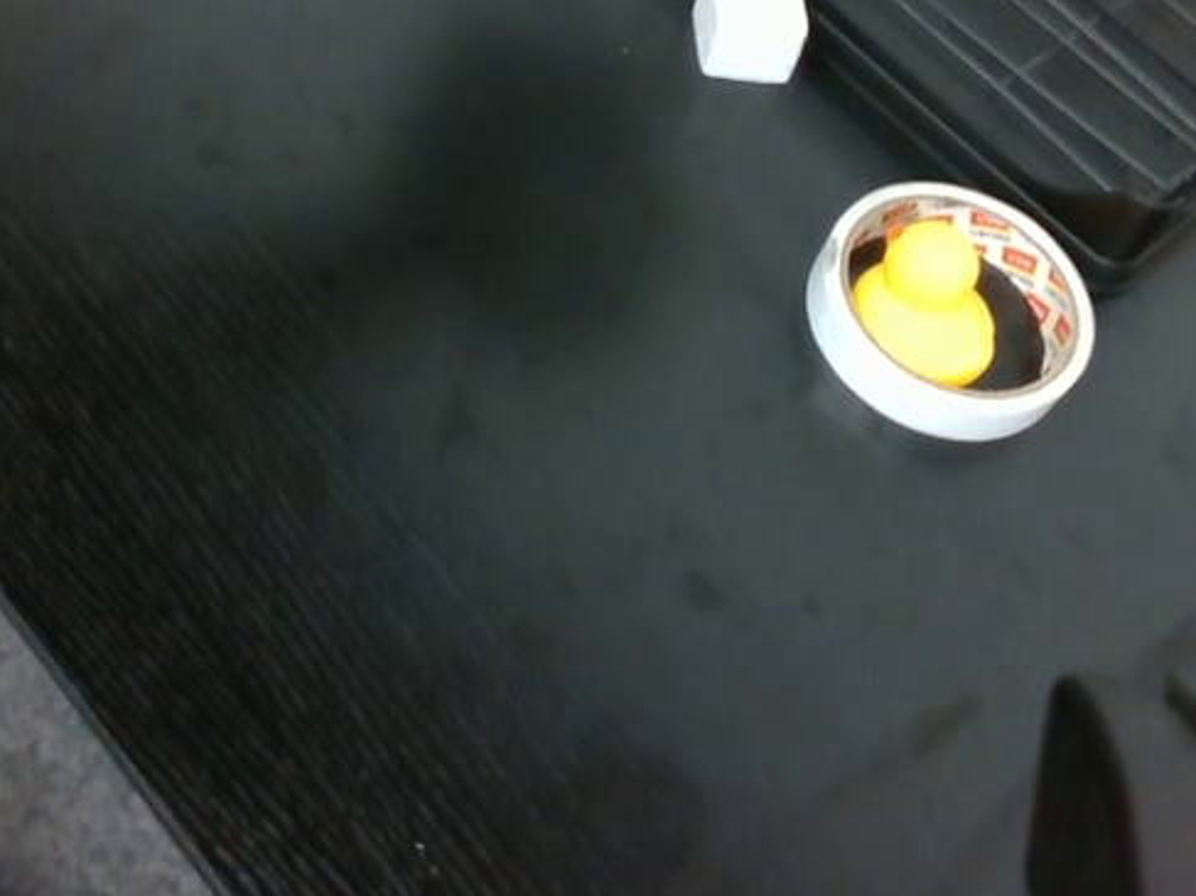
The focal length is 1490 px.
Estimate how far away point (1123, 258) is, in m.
0.55
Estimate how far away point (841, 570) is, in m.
0.47
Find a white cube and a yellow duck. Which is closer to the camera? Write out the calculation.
White cube: at (750, 20), depth ≈ 55.1 cm
Yellow duck: at (924, 305), depth ≈ 49.7 cm
Comparison: 49.7 < 55.1
Answer: yellow duck
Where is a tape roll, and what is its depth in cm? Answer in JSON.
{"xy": [907, 396], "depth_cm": 49.5}
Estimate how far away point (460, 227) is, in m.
0.51
